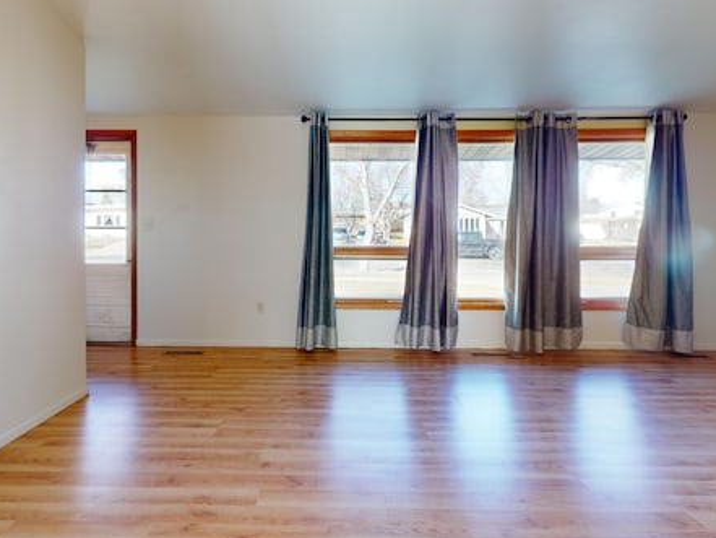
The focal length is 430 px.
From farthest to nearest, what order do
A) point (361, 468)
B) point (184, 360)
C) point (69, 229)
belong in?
point (184, 360) > point (69, 229) > point (361, 468)

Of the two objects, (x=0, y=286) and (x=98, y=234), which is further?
(x=98, y=234)

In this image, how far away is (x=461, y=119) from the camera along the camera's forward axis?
4.51m

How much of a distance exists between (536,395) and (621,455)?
897 mm

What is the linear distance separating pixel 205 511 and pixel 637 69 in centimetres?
410

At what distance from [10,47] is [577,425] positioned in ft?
12.2

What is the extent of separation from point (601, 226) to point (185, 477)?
14.9 feet

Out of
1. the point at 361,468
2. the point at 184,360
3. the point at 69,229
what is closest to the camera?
the point at 361,468

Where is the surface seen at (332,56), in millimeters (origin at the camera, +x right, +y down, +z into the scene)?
(-196, -1522, 3092)

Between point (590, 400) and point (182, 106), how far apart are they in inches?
167

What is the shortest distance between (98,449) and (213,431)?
57cm

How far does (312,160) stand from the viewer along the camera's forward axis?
4.34m

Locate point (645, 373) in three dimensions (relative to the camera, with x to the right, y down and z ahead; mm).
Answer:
(2377, 864, 3777)

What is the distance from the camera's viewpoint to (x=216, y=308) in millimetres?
4505

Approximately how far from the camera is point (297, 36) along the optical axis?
282cm

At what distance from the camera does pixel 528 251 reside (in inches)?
172

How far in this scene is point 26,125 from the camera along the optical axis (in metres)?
2.26

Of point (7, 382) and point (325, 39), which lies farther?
point (325, 39)

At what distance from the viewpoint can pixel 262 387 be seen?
3.20 metres

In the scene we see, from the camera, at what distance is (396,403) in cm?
292

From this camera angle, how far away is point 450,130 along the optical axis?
437 cm

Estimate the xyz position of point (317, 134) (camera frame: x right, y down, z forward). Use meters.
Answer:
(-0.42, -1.35, 4.33)

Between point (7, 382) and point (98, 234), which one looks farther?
point (98, 234)
